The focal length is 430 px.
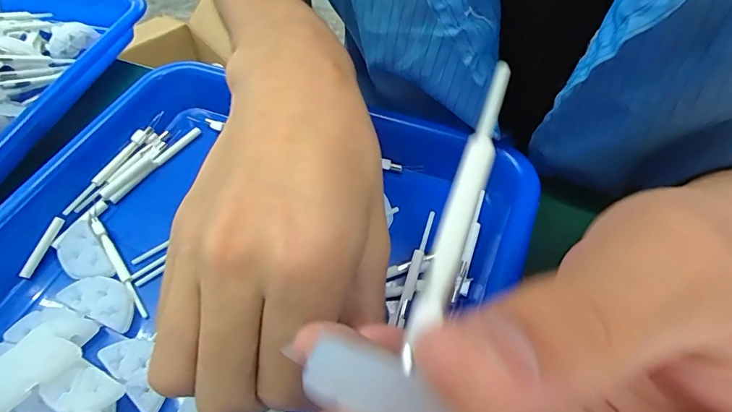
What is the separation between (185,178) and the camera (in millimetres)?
261

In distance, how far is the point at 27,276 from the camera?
0.220 metres

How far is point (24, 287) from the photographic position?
0.218m

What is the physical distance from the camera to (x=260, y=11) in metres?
0.210

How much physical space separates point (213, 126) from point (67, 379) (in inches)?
6.26

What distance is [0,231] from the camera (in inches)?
8.35

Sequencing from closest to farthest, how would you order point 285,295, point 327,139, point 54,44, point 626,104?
point 285,295
point 327,139
point 626,104
point 54,44

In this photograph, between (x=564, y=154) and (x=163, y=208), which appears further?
(x=163, y=208)

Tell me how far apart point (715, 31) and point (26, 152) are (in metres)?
0.358

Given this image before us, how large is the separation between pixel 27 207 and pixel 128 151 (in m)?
0.059

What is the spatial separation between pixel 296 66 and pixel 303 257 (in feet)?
0.270

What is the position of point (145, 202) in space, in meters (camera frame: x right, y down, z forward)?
(-0.128, -0.002, 0.249)

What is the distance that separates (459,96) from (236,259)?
5.59 inches

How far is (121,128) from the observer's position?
10.18 inches

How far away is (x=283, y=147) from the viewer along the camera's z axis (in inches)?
5.80

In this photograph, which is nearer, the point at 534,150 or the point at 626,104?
the point at 626,104

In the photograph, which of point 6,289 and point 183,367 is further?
point 6,289

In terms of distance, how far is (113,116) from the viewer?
0.257 m

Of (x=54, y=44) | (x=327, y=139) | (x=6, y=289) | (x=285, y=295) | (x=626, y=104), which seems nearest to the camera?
(x=285, y=295)

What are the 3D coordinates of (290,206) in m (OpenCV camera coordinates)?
(-0.024, 0.000, 0.134)

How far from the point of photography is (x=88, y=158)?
0.244 m

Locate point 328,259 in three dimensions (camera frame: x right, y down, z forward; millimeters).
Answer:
(-11, 16, 127)

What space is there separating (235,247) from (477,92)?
0.144m
